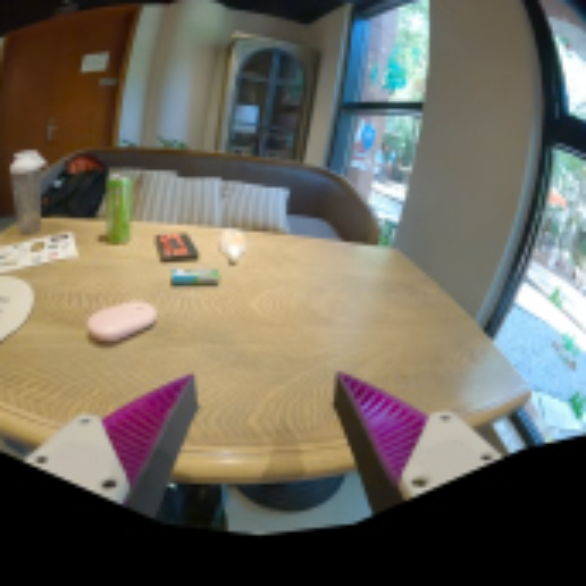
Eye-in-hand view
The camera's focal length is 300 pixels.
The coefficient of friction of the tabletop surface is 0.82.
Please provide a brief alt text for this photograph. Gripper facing a wooden table with assorted small items
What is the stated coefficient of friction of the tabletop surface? The stated coefficient of friction of the tabletop surface is 0.82.
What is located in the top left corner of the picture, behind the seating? It is a brown door.
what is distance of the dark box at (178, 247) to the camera Around 59.3 centimeters
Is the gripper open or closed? The gripper is open.
